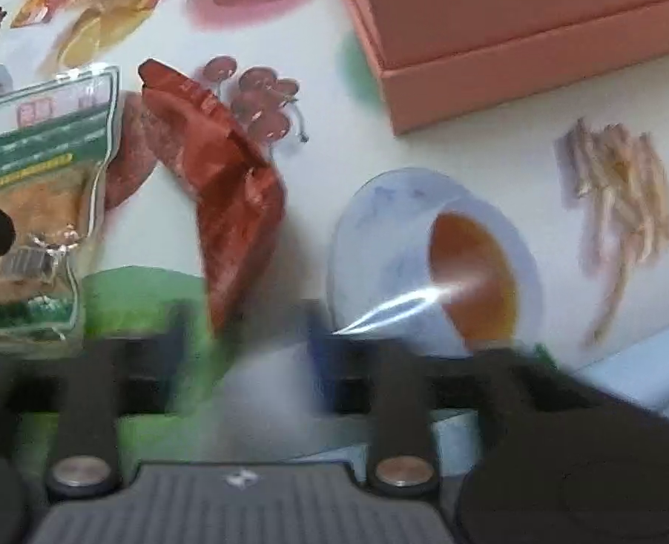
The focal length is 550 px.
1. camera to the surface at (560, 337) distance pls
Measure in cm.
16.5 cm.
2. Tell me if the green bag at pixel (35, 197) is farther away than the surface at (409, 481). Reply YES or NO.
YES.
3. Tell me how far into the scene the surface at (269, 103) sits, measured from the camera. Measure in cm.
23.5 cm.
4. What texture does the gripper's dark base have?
It has a row of narrow parallel ridges.
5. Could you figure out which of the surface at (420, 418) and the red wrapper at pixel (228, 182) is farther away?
The red wrapper at pixel (228, 182).
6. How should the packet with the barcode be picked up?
Gently, by one edge
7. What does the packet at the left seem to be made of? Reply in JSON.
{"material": "plastic"}
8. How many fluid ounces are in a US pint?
There are 16 US fluid ounces in a US pint.
